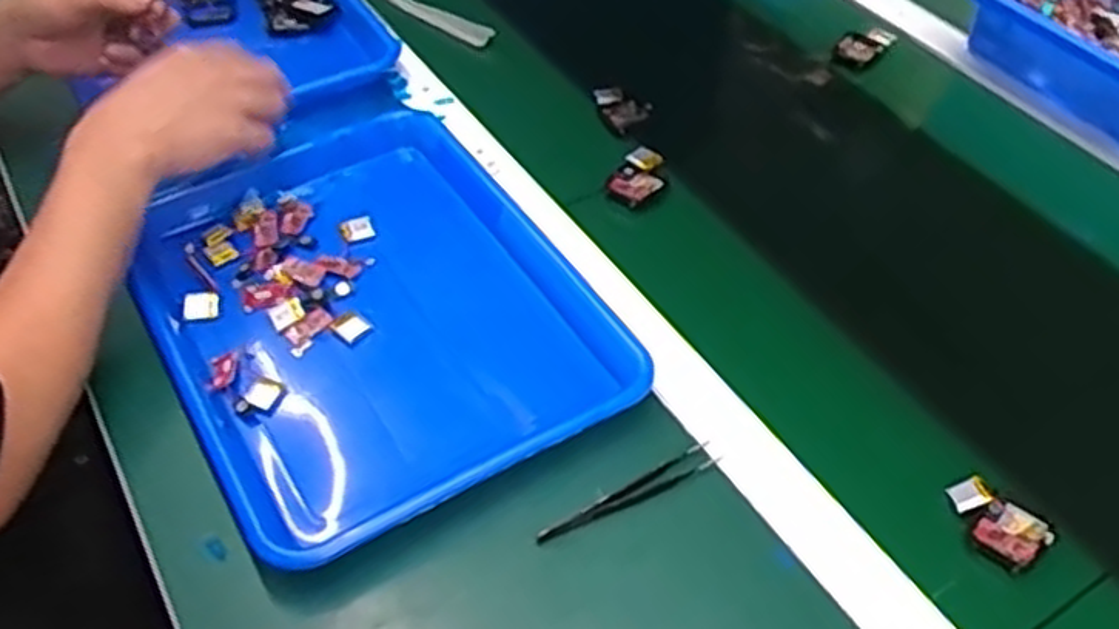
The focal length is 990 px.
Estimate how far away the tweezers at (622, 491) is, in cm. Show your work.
Edges: (535, 542), (710, 444)
Physical size across the line of sight ≈ 11.5 cm
Size in the image = √((710 − 535)² + (542 − 444)²) = 201 px
Distance = focal length × physical size ÷ size in the image = 990 × 11.5 ÷ 201 = 56.6 cm
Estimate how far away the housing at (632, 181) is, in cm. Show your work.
Edges: (658, 153), (620, 203)
Physical size across the line of sight ≈ 4.8 cm
Size in the image = √((658 − 620)² + (203 − 153)²) = 63 px
Distance = focal length × physical size ÷ size in the image = 990 × 4.8 ÷ 63 = 75.4 cm
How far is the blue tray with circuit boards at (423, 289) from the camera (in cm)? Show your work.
Edges: (243, 538), (638, 339)
Physical size across the line of sight ≈ 29.4 cm
Size in the image = √((638 − 243)² + (538 − 339)²) = 442 px
Distance = focal length × physical size ÷ size in the image = 990 × 29.4 ÷ 442 = 65.9 cm
